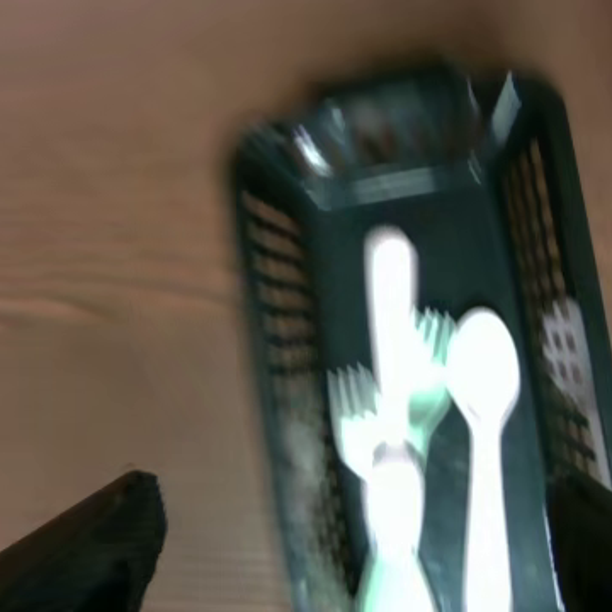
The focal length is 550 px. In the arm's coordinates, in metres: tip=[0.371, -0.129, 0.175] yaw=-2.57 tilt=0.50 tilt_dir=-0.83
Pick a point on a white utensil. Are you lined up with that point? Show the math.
White utensil: pixel (483, 357)
Going straight down, the gripper lands at: (381, 386)
Error right in the image ≈ 0.050 m
Error up in the image ≈ 0.014 m
Image right, in the arm's axes = (cos(yaw), sin(yaw)) = (cos(-2.57), sin(-2.57)) = (-0.841, -0.541)
Image up, in the arm's axes = (-sin(yaw), cos(yaw)) = (0.541, -0.841)
Move = error right × image right + error up × image up = 0.050 × (-0.841, -0.541) + 0.014 × (0.541, -0.841) = (-0.034, -0.039) m
New position = tip + move = (0.371, -0.129) + (-0.034, -0.039) = (0.337, -0.168) m
Distance to move = √((-0.034)² + (-0.039)²) = 0.052 m
Lined up (within 0.02 m)? 0.052 ≥ 0.02, so no
